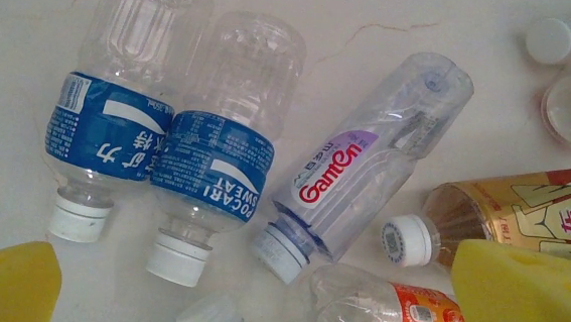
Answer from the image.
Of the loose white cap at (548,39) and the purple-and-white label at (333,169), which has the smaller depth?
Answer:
purple-and-white label
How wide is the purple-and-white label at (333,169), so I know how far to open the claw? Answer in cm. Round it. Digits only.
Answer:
2
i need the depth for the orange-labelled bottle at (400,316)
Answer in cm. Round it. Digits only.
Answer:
21
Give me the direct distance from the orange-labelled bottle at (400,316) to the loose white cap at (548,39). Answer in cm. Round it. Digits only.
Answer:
26
